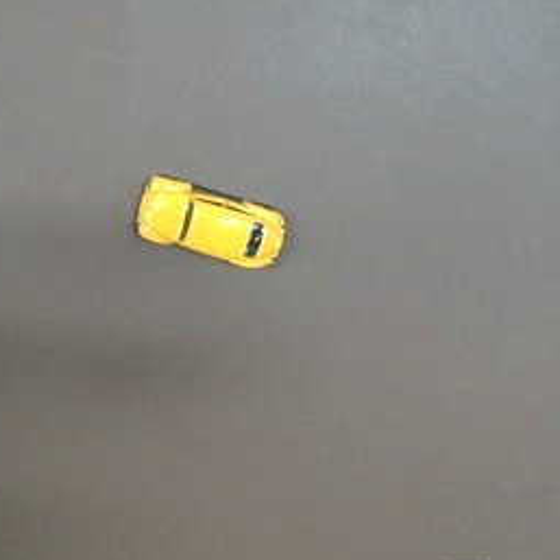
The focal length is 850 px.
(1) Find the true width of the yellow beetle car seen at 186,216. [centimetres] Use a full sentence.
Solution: In reality, the yellow beetle car seen at 186,216 is 4.4 centimetres wide.
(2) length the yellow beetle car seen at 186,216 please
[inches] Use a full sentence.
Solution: From one end to the other, the yellow beetle car seen at 186,216 is roughly 4.2 inches.
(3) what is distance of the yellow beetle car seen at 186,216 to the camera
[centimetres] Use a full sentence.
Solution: Looking through the camera, the yellow beetle car seen at 186,216 is about 59.8 centimetres away.
